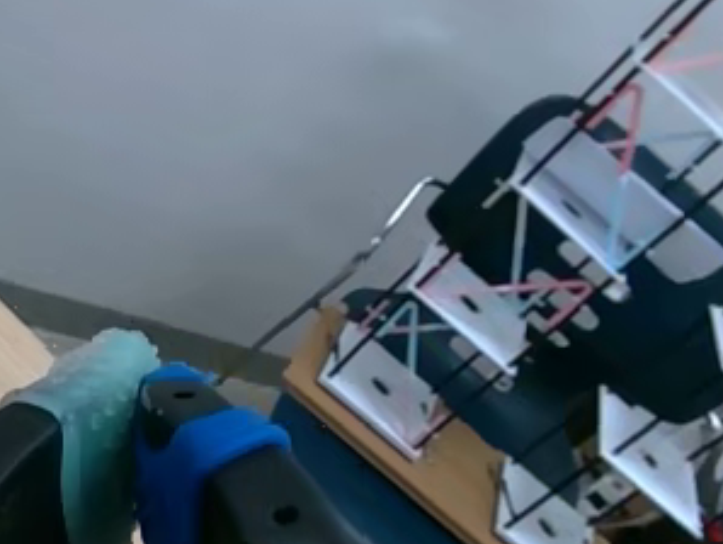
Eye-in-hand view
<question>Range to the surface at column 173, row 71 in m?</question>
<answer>around 1.26 m</answer>
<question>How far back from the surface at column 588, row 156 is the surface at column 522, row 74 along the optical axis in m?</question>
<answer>around 0.30 m</answer>
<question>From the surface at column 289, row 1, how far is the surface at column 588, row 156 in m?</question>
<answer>around 0.42 m</answer>
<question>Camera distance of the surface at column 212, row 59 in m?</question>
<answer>around 1.27 m</answer>
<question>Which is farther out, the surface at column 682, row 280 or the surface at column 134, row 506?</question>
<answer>the surface at column 682, row 280</answer>
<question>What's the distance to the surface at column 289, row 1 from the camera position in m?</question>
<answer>around 1.24 m</answer>
